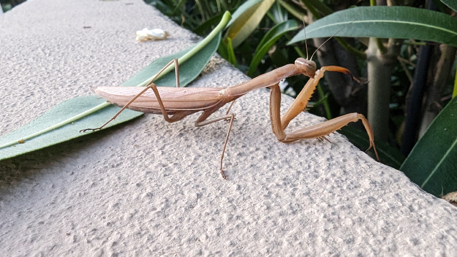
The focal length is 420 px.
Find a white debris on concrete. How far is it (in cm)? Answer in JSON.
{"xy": [151, 35], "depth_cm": 26.1}
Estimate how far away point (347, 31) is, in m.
0.190
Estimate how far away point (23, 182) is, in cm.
14.5
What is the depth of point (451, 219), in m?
0.127
